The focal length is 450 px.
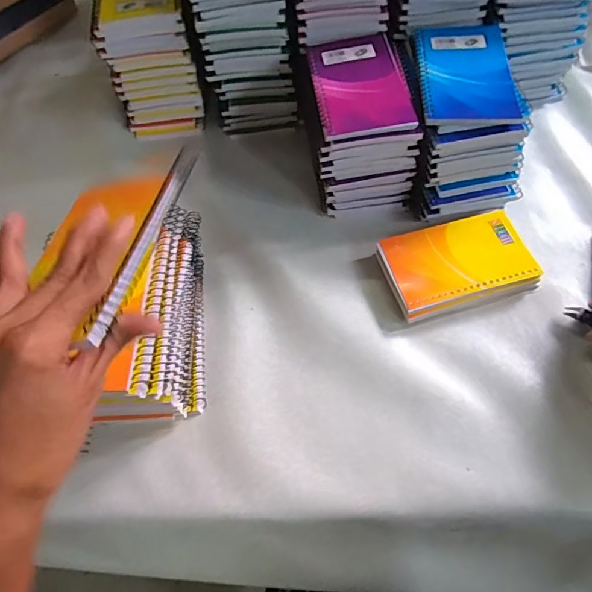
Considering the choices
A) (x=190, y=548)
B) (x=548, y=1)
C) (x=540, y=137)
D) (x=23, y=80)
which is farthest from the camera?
(x=23, y=80)

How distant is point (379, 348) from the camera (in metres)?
0.40

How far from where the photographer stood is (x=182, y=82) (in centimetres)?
51.0

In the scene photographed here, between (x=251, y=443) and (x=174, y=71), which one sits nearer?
(x=251, y=443)

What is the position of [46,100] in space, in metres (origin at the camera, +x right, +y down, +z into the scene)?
(-0.341, -0.268, 0.612)

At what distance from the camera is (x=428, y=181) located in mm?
440

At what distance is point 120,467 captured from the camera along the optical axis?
369mm

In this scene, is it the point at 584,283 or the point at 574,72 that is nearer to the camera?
the point at 584,283

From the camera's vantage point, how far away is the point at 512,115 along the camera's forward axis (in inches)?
15.11

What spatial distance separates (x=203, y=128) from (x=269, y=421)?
14.94 inches

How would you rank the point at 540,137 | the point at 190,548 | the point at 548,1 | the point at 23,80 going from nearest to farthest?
the point at 190,548 < the point at 548,1 < the point at 540,137 < the point at 23,80

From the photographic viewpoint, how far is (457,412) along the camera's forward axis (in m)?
0.37

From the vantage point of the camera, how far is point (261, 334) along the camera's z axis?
1.375ft

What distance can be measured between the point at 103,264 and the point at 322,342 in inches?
8.88

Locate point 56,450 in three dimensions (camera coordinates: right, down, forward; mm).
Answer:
(-110, 71, 206)

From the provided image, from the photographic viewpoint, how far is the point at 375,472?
357 mm

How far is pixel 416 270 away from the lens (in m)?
0.42

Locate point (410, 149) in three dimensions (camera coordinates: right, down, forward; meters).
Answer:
(0.106, -0.135, 0.413)

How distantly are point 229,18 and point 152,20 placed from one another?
0.268ft

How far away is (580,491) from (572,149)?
0.38 meters

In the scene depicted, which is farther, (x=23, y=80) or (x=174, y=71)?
(x=23, y=80)

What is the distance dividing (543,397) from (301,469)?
0.692 feet

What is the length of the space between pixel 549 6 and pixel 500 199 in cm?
20.0
